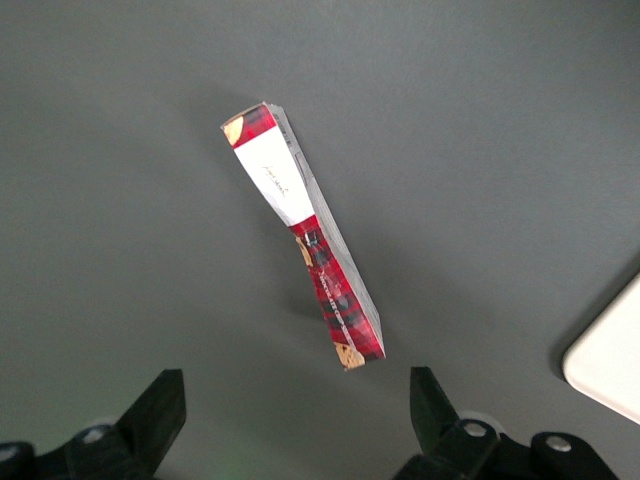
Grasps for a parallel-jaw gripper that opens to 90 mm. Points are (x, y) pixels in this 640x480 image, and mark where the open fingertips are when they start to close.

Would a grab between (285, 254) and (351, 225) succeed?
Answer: Yes

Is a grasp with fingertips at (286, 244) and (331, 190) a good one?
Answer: Yes

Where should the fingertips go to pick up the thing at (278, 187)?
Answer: [[294, 249], [341, 229]]

